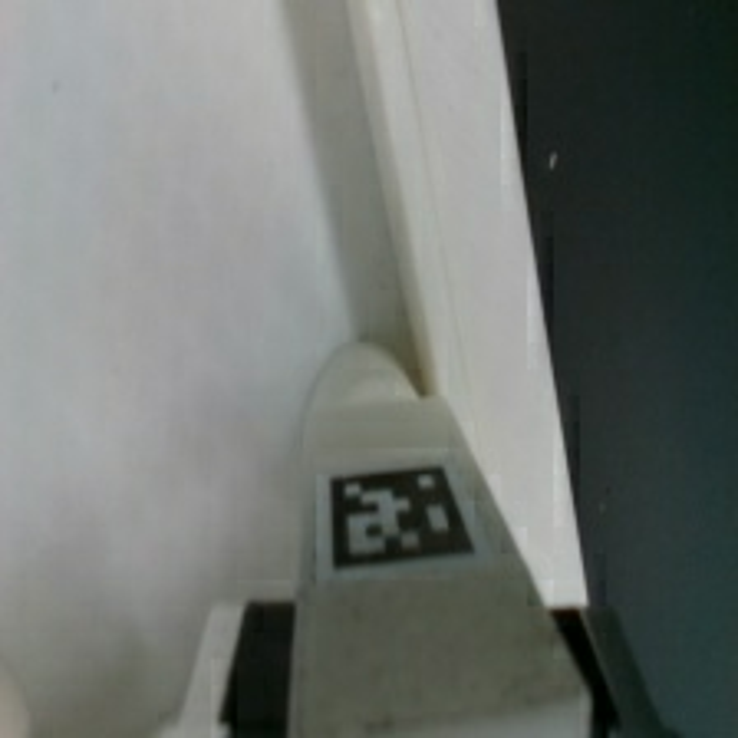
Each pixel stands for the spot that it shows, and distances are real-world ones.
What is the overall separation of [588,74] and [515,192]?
48 millimetres

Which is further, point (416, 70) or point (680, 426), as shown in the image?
point (680, 426)

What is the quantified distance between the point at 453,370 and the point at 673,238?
0.280 ft

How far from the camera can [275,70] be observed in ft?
0.43

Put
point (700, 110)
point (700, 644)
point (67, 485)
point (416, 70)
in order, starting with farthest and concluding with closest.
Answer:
point (700, 644)
point (700, 110)
point (67, 485)
point (416, 70)

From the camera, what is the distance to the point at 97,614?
0.14 meters

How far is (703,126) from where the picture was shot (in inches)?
6.17

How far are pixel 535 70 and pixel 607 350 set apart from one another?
53 mm

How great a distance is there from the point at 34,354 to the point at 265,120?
0.07 m

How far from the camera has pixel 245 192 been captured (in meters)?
0.13

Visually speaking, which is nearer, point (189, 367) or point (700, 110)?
point (189, 367)

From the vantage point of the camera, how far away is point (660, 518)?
6.72 inches

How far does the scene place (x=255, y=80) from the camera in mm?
130

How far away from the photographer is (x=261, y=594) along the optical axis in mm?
146

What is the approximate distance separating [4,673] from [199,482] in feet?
0.19

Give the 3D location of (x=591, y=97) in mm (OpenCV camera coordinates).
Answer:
(62, -43, 149)

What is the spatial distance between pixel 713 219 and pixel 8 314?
0.649ft

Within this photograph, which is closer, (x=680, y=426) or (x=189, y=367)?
(x=189, y=367)

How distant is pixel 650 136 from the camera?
0.505ft

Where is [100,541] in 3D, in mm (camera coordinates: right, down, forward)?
(-72, 26, 137)

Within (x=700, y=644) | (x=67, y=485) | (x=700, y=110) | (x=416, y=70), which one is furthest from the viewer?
(x=700, y=644)

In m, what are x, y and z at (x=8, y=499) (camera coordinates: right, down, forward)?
(-0.093, 0.019, 0.132)

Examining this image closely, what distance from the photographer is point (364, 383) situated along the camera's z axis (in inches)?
4.66
